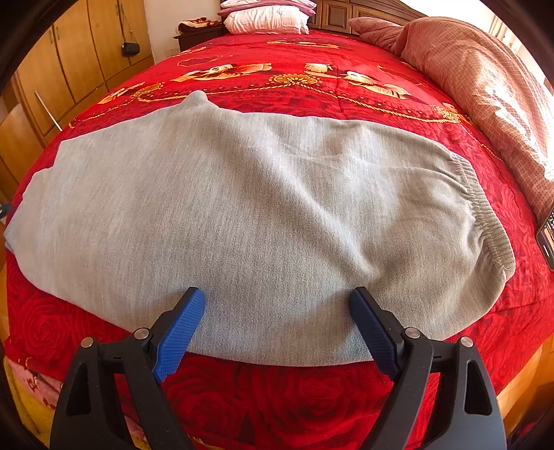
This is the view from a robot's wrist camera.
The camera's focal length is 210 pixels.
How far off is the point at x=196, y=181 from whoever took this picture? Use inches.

From the viewpoint of this photo, the point at x=196, y=181 is 5.3 in away.

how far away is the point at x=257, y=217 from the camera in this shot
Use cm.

The range from the camera to the point at x=257, y=217 is 12.3 cm.

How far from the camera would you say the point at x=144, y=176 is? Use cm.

From the viewpoint of this photo, the point at x=144, y=176 is 14.2 cm away.

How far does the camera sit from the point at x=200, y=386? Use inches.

Measured from the camera, the point at x=200, y=386 is 3.5 in away.

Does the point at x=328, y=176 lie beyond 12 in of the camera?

No

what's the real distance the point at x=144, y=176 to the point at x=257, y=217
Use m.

The point at x=257, y=217 lies at a distance from the point at x=144, y=176 of about 0.103 m.

